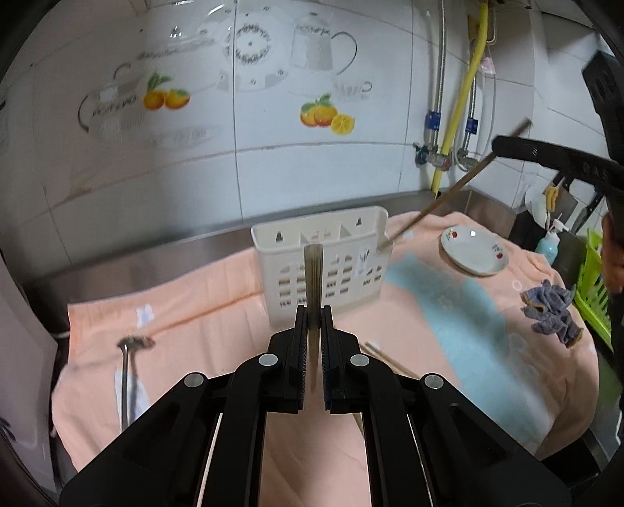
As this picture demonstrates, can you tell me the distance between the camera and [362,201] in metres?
0.44

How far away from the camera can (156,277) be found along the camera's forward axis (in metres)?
0.32

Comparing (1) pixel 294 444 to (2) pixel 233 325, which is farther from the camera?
(2) pixel 233 325

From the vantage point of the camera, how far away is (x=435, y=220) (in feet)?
1.72

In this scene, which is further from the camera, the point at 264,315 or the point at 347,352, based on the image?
the point at 264,315

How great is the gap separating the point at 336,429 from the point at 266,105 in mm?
422

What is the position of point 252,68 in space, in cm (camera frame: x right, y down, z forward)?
(-8.3, -25.0, 24.8)

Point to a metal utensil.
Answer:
[124, 377]

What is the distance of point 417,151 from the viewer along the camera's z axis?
0.45 meters

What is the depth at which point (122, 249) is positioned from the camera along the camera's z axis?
28.7 centimetres

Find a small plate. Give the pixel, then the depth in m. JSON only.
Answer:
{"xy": [474, 256], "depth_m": 0.483}

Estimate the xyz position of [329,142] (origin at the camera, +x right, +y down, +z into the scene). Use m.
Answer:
(0.024, -0.180, 0.363)

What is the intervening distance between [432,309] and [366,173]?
27.4 centimetres

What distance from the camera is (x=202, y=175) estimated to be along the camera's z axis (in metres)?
0.30

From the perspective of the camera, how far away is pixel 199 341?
29.8 cm

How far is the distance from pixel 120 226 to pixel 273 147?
0.26 metres

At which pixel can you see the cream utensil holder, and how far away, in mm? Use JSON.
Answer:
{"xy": [343, 273], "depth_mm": 308}

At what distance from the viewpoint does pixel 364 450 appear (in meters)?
0.19

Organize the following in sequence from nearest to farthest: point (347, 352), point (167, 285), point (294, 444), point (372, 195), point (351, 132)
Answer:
point (347, 352) < point (294, 444) < point (167, 285) < point (351, 132) < point (372, 195)

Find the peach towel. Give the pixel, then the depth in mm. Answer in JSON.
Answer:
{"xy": [203, 312], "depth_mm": 336}

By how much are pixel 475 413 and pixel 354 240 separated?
24.5 cm

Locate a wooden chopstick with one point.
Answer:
[313, 273]
